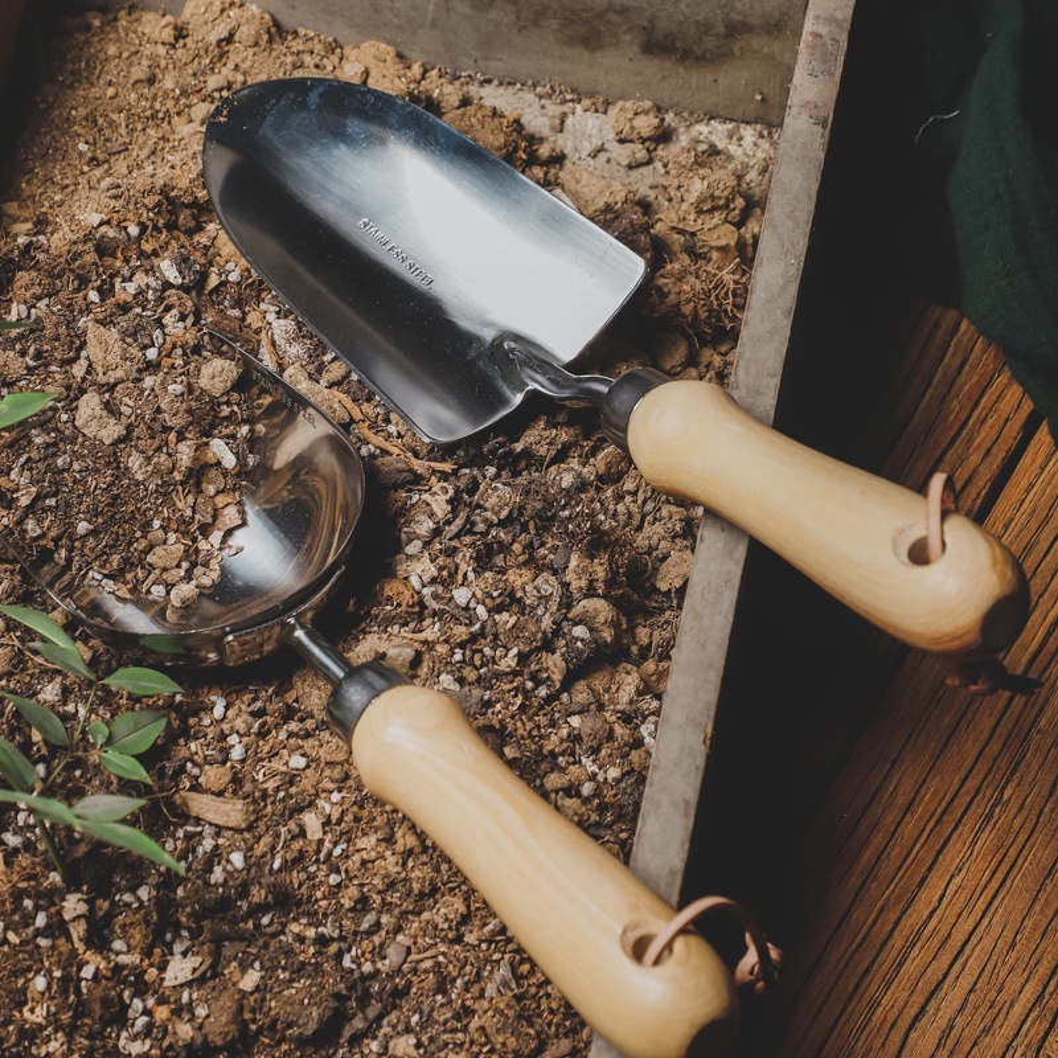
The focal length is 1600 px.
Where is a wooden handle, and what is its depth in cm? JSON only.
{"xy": [831, 521], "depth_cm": 41.8}
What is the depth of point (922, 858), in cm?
49.9
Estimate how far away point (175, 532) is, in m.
0.518
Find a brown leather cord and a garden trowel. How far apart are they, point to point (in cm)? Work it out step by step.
Brown leather cord: pixel (934, 550), depth: about 39.9 cm
Garden trowel: pixel (515, 329), depth: about 53.8 cm
Gap in the image plane: about 12.8 cm
Depth gap = 53.8 - 39.9 = 13.9 cm
Total distance = sqrt(gap in the image plane^2 + depth gap^2) = sqrt(12.8^2 + 13.9^2) = 18.9 cm
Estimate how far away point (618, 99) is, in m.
0.598
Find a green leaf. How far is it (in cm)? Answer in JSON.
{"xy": [131, 843], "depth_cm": 43.1}
